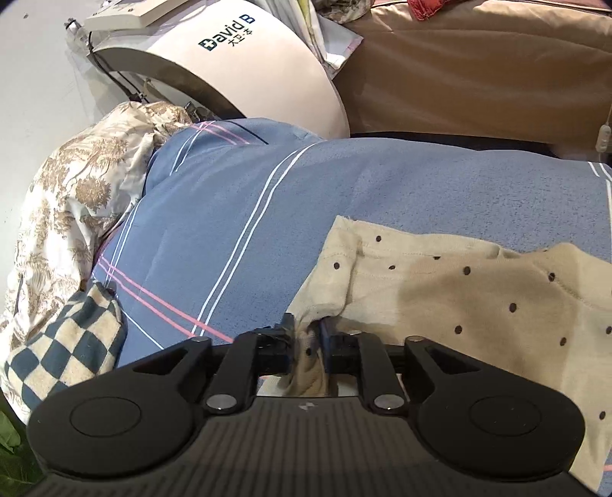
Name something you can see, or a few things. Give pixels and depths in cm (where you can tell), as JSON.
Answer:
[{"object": "tan cushion", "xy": [478, 77], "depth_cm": 60.2}, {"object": "floral quilt", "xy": [69, 199], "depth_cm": 43.8}, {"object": "blue checked cloth", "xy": [69, 344]}, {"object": "dotted garment", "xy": [459, 291], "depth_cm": 13.7}]

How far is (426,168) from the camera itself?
223mm

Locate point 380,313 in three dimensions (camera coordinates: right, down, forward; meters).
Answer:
(0.040, 0.035, 0.149)

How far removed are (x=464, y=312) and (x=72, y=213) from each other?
0.66 metres

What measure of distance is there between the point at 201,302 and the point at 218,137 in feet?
1.01

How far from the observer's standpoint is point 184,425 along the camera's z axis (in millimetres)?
45

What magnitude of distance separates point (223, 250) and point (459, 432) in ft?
0.98

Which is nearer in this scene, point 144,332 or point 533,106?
point 144,332

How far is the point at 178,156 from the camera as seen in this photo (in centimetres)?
48.6

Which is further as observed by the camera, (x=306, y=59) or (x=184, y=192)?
(x=306, y=59)

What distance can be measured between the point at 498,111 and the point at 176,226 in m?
0.90

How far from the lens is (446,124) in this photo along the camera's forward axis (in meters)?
0.81

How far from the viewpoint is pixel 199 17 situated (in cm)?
52.6

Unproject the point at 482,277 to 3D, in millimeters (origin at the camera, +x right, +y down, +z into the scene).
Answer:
(94, 15, 132)

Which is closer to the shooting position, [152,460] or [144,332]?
[152,460]

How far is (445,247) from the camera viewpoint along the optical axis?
0.518 feet

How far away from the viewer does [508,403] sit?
4.6 centimetres

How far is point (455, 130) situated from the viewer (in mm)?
803
